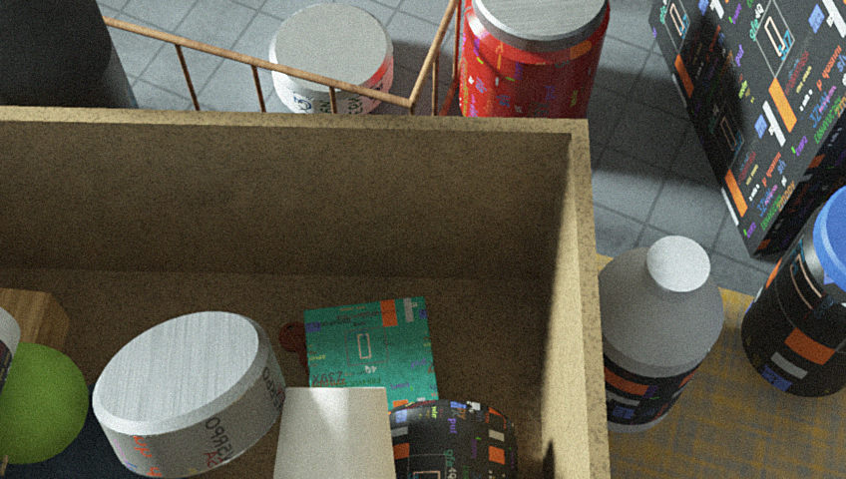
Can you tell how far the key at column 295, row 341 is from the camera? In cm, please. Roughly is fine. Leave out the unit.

63

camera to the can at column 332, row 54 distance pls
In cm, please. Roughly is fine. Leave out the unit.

70

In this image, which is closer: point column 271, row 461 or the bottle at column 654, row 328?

bottle at column 654, row 328

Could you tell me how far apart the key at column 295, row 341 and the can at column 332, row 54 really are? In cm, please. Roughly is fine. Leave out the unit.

20

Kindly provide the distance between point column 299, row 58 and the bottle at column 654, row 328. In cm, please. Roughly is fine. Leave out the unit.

32

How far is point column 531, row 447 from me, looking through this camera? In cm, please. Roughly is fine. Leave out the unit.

61

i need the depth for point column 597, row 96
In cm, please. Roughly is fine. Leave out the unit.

73

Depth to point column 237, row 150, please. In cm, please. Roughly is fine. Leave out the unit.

53

